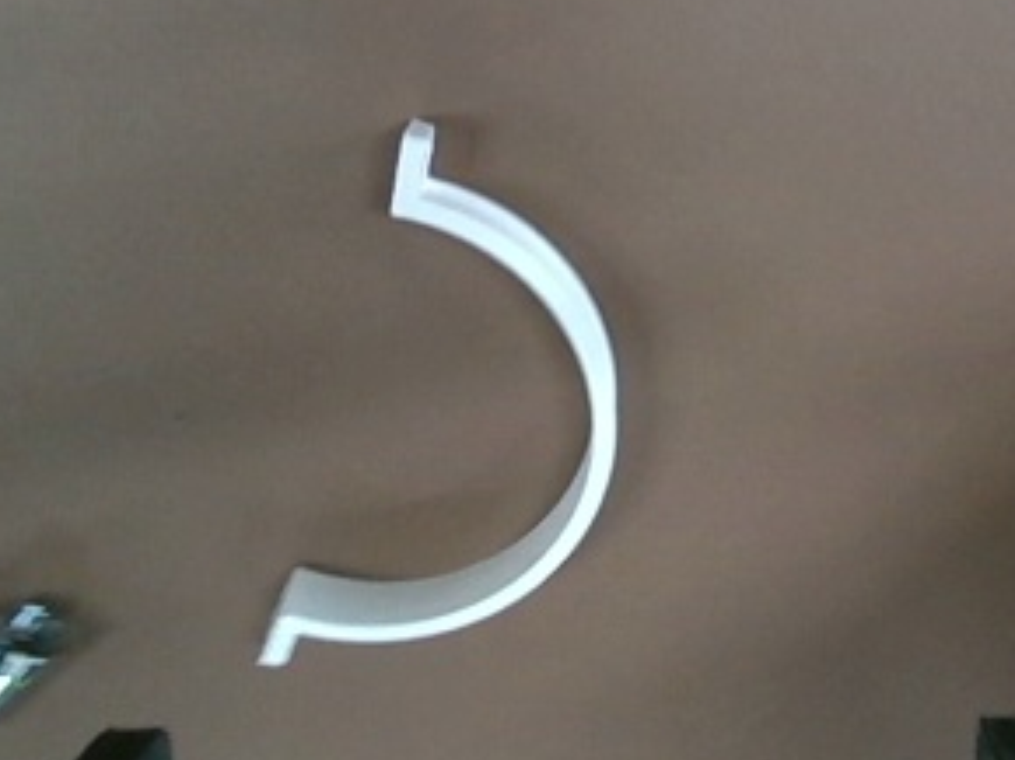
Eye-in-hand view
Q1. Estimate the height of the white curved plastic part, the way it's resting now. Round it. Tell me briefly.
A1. I'd say 0.02 m.

